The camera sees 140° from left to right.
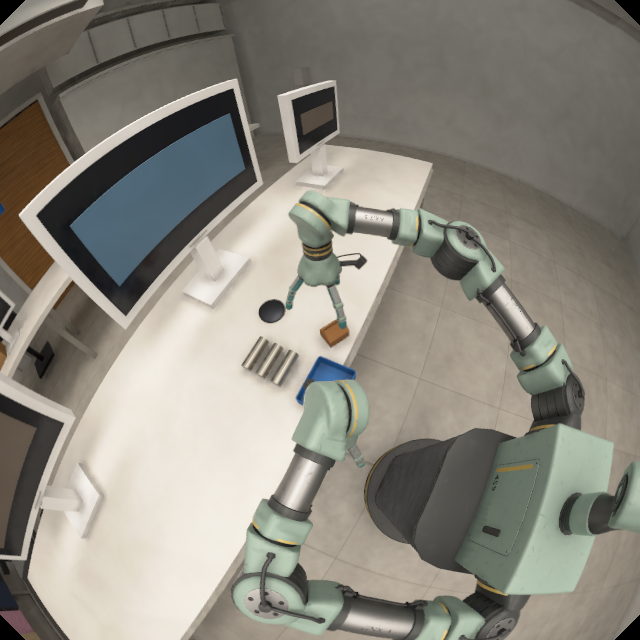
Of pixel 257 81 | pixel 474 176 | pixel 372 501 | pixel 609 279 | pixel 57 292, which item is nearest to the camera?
pixel 372 501

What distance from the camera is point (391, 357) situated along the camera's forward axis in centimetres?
163.7

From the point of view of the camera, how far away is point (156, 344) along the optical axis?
0.947 m

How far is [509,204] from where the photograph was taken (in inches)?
98.59

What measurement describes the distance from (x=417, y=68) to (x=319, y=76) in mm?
1593

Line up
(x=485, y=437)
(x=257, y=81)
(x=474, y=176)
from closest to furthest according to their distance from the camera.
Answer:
(x=485, y=437), (x=474, y=176), (x=257, y=81)

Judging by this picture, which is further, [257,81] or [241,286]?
[257,81]

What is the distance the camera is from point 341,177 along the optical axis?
1.490 meters

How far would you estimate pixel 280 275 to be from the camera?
107.2 centimetres

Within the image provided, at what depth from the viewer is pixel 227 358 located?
88.7 centimetres

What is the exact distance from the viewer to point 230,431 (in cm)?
74.6

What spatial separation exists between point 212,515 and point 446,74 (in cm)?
475.9

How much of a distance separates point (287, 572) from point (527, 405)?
1849mm

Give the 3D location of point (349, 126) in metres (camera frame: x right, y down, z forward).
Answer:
(0.503, -3.298, 3.607)

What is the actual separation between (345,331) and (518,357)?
55.3 cm

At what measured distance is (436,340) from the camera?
1665 millimetres

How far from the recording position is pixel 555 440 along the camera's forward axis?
0.826 ft

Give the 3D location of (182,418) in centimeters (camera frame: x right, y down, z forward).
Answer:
(-47.4, 34.0, 77.5)

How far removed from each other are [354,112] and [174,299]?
4206mm

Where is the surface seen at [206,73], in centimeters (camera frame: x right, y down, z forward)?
(-182.4, -396.2, 259.0)

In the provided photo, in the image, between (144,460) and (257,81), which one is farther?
(257,81)

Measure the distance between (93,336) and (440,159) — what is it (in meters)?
5.050

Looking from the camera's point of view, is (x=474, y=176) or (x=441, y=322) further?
(x=474, y=176)
